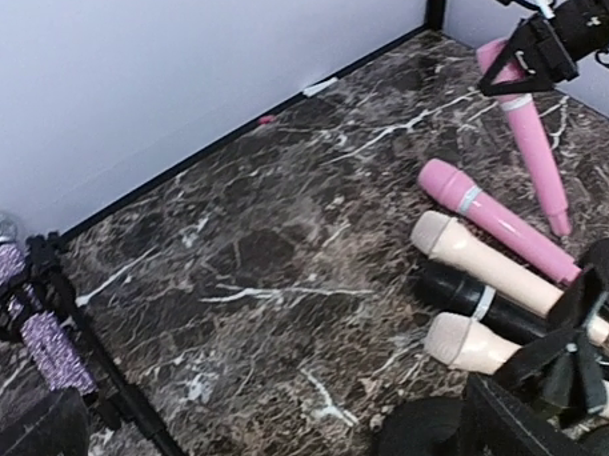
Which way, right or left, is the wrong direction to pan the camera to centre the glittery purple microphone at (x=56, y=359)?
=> Right
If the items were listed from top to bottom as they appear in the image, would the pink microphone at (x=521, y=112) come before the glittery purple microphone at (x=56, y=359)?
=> Yes
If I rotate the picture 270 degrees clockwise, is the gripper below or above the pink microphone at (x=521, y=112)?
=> Below
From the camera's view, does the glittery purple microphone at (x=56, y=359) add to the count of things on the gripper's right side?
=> No
